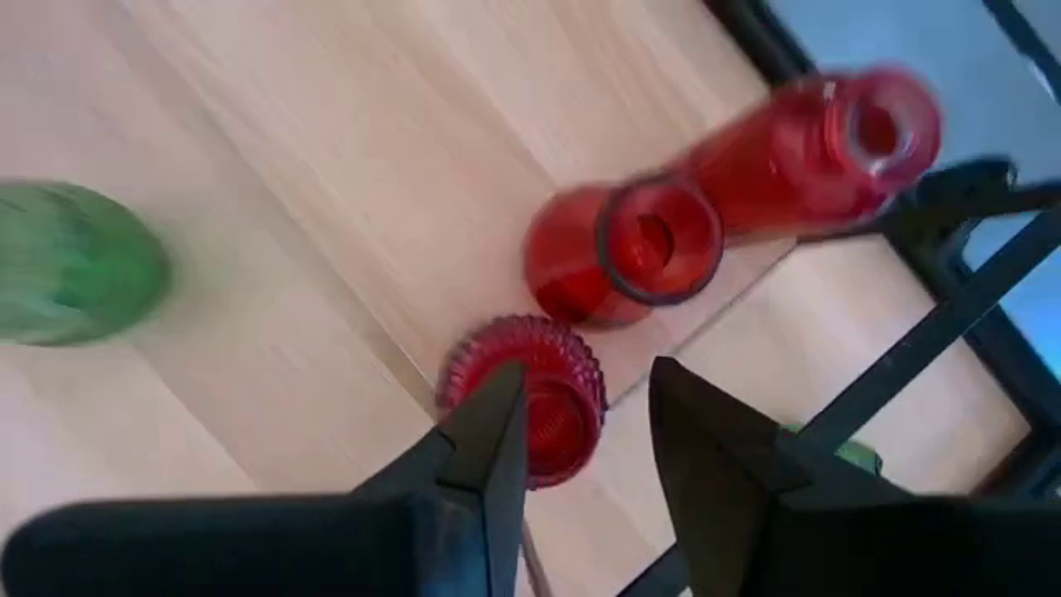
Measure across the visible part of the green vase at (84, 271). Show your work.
True span: about 6.7 cm
Endpoints: (84, 188), (84, 340)
Span in the image = 340 - 188 = 152 px
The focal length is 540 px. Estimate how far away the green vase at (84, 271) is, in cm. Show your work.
Depth = focal length * true span / span in the image = 540 * 6.7 / 152 = 23.8 cm
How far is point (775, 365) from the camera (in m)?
0.335
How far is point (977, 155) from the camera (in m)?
0.364
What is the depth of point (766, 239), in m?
0.211
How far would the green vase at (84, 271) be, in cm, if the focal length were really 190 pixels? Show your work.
Depth = focal length * true span / span in the image = 190 * 6.7 / 152 = 8.4 cm
